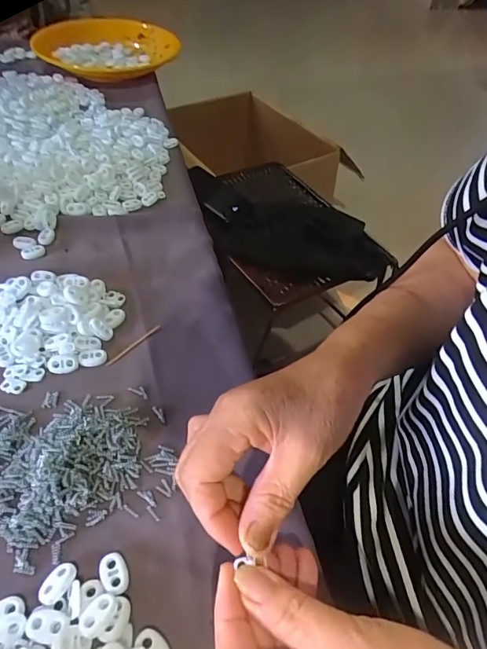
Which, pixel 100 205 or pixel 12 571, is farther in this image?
pixel 100 205

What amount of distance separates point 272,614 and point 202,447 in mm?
84

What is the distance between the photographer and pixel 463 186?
0.322m

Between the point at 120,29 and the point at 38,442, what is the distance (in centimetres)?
77.1

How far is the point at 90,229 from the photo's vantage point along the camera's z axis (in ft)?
1.563

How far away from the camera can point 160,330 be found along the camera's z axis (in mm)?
388

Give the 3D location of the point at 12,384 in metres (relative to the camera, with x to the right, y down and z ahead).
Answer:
(-0.177, 0.046, 0.337)

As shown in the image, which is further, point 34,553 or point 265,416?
point 34,553

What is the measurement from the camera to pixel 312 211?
0.763 m

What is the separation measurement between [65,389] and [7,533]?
0.107 meters

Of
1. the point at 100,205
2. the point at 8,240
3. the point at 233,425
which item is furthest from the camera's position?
the point at 100,205

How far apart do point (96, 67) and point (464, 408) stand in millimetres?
691

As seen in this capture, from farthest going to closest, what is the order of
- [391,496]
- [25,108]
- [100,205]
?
1. [25,108]
2. [100,205]
3. [391,496]

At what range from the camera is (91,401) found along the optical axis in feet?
1.096

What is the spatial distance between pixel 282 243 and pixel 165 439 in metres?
0.469

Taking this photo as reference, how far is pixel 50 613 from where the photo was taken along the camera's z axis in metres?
0.240

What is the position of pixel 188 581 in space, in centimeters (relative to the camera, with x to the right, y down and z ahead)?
(-3.3, 15.4, 26.5)

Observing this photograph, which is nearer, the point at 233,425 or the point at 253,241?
the point at 233,425

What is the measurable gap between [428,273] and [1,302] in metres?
0.355

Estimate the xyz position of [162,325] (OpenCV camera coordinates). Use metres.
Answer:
(-0.072, 0.001, 0.391)

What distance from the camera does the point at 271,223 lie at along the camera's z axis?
2.436 feet

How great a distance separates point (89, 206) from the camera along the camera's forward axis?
488mm

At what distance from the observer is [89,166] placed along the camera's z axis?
0.522 metres
